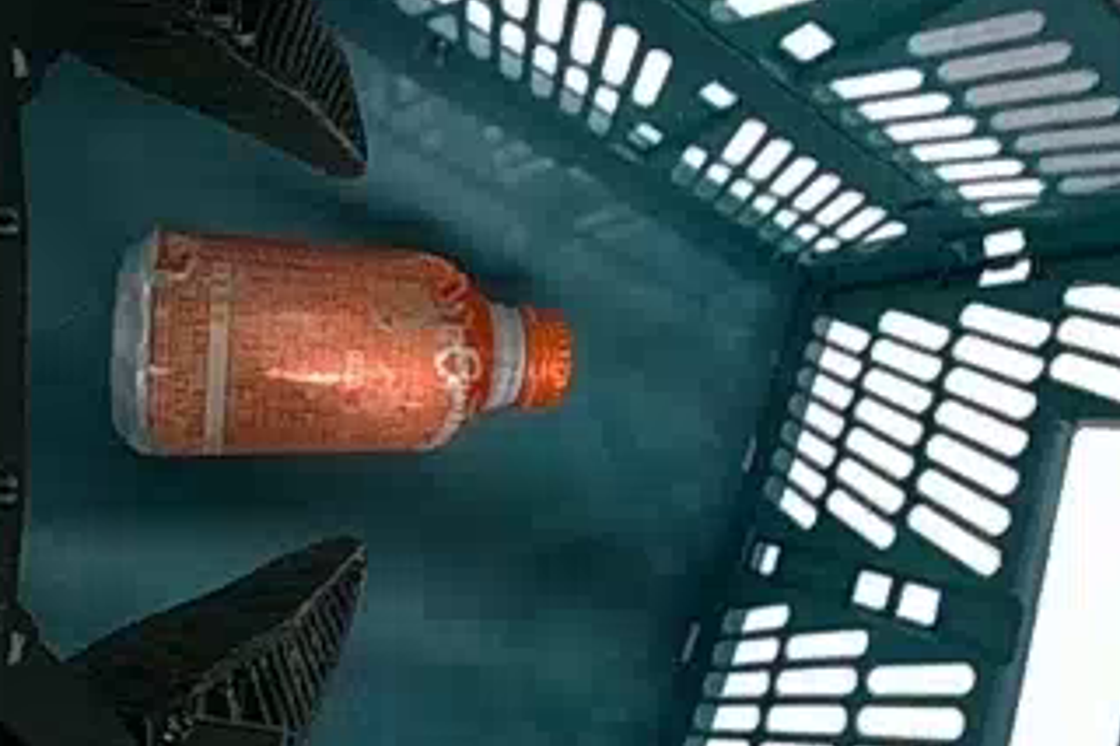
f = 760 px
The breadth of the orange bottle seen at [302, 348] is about 61mm.
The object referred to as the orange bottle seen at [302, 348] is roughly 129mm long.
